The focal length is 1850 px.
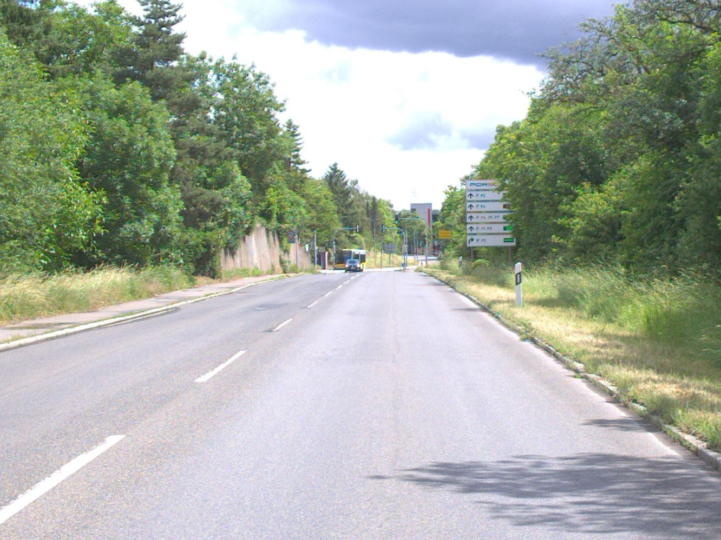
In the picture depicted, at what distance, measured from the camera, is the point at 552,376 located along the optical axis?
21.6 metres

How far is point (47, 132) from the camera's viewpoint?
1763 inches

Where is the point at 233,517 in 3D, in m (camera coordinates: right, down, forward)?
(-0.72, 1.40, 10.57)

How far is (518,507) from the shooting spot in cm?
1085

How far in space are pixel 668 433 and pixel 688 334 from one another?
1156 centimetres

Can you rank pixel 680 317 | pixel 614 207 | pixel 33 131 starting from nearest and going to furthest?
pixel 680 317 → pixel 33 131 → pixel 614 207

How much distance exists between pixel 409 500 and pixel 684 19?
3510cm

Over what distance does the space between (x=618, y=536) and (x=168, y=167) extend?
55.3 metres

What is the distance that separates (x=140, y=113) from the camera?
2571 inches

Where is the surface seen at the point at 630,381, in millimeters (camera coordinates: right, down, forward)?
(2845, 1170, 19484)

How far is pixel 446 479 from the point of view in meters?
12.1

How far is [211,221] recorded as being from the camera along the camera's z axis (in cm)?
8004

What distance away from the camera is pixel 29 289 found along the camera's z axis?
138 ft

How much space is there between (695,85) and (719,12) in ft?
9.83

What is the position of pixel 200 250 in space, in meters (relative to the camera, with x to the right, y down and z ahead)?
(-6.68, -0.82, 77.61)

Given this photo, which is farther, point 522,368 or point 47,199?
point 47,199

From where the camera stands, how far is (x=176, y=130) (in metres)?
65.0

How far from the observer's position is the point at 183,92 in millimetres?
77186

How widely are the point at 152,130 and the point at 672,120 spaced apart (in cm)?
2496

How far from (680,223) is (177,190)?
83.6 feet

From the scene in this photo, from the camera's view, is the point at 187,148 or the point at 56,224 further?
the point at 187,148

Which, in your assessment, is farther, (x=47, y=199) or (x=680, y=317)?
(x=47, y=199)

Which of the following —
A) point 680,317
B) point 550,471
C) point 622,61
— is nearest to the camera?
point 550,471
